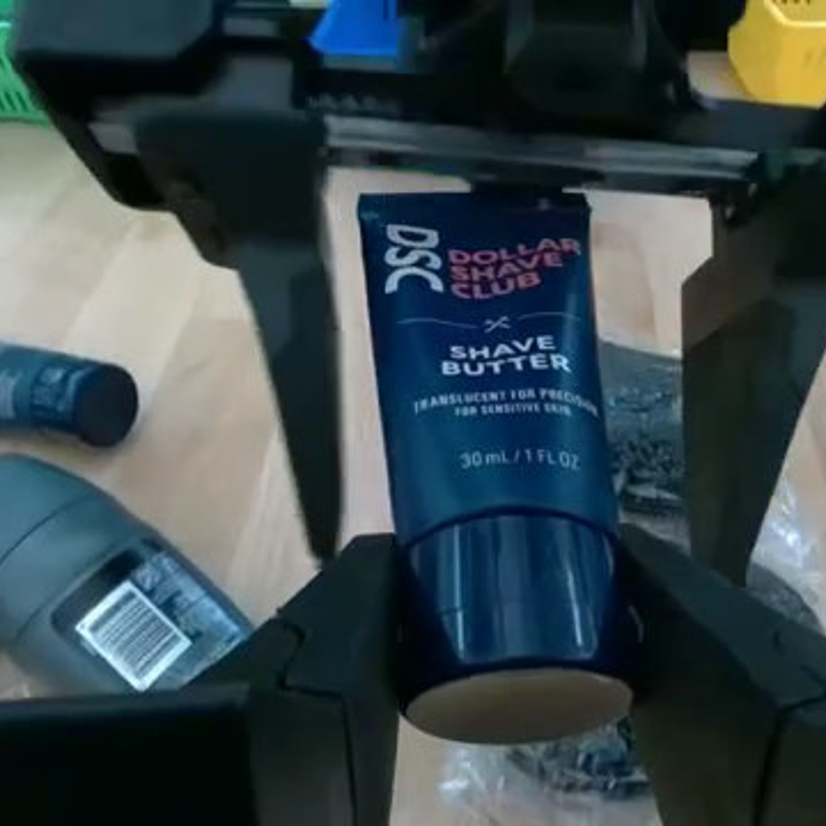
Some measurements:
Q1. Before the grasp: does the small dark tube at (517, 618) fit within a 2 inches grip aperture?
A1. yes

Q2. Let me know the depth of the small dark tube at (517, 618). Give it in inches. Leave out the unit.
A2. 3.3

